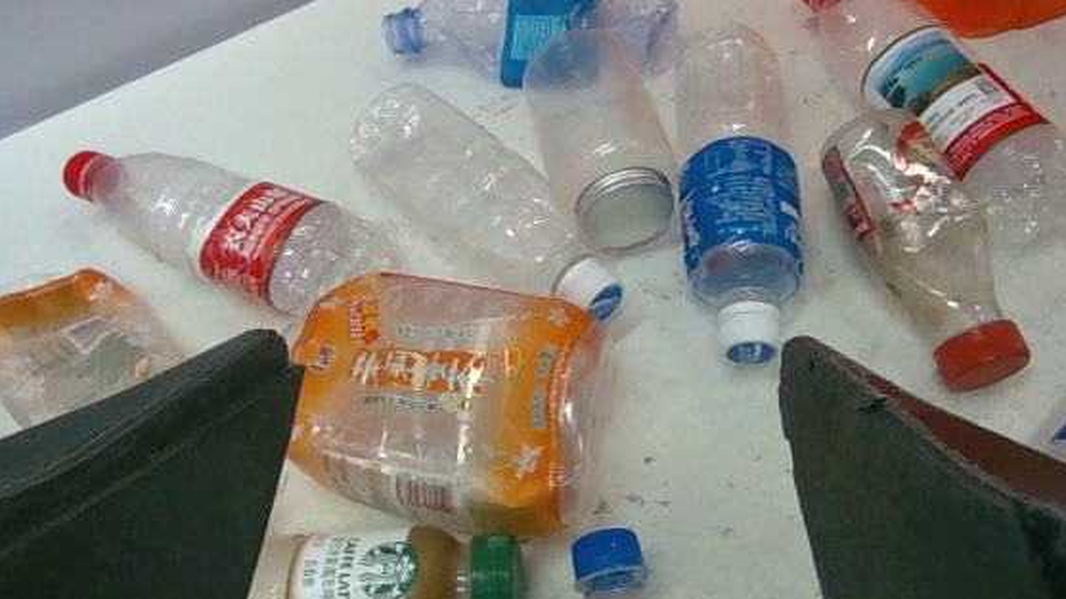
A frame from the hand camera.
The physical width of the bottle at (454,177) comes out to 6 cm.
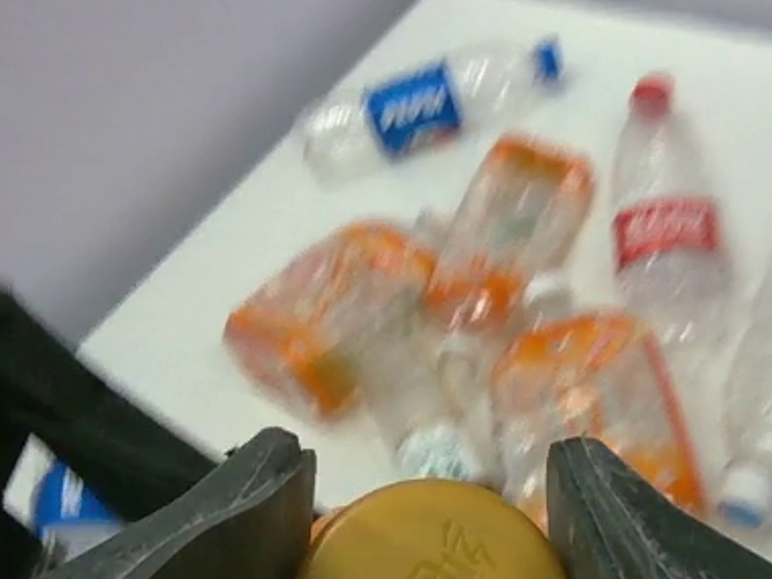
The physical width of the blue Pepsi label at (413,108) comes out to 7 cm.
